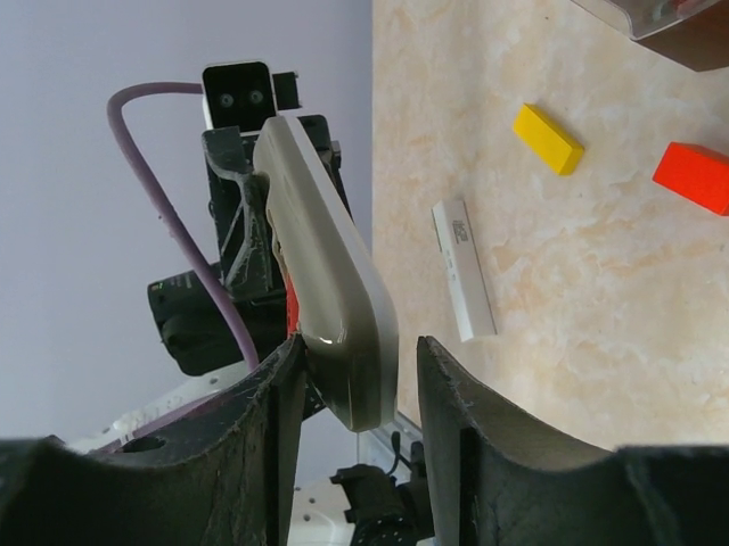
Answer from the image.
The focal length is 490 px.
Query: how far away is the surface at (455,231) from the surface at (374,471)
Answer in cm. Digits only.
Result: 27.7
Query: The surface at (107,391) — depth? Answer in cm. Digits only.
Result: 69.9
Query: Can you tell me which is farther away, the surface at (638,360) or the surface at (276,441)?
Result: surface at (638,360)
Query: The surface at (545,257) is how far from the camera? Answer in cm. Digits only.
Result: 42.7
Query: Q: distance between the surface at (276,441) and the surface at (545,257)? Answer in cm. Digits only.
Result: 37.6
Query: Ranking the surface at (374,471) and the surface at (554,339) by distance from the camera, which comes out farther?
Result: surface at (374,471)
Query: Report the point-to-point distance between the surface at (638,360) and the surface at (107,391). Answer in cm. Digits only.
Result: 67.1
